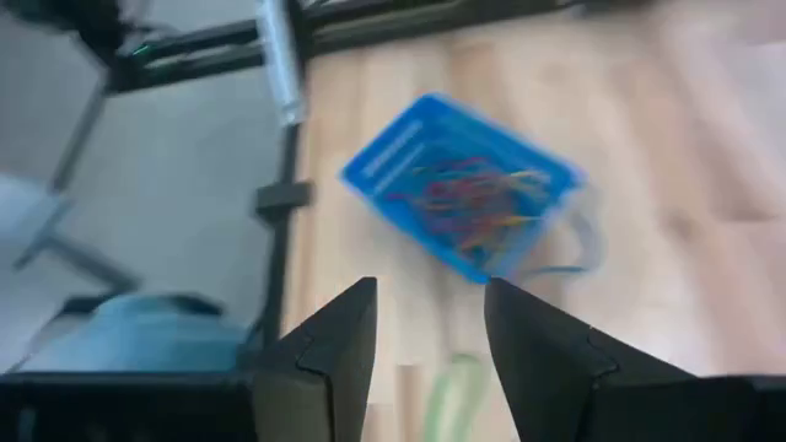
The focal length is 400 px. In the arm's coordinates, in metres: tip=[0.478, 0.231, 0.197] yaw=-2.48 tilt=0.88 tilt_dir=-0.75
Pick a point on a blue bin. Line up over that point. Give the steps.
Blue bin: pixel (440, 146)
Where the gripper would land: (463, 386)
Offset right in the picture ≈ -0.004 m
Offset up in the picture ≈ 0.213 m
Picture right, in the arm's axes = (cos(yaw), sin(yaw)) = (cos(-2.48), sin(-2.48)) = (-0.789, -0.614)
Picture up, in the arm's axes = (-sin(yaw), cos(yaw)) = (0.614, -0.789)
Move = offset right × picture right + offset up × picture up = -0.004 × (-0.789, -0.614) + 0.213 × (0.614, -0.789) = (0.134, -0.166) m
New position = tip + move = (0.478, 0.231) + (0.134, -0.166) = (0.612, 0.065) m
Distance to move = √(0.134² + (-0.166)²) = 0.213 m
Lined up before the move (within 0.02 m)? 0.213 ≥ 0.02, so no
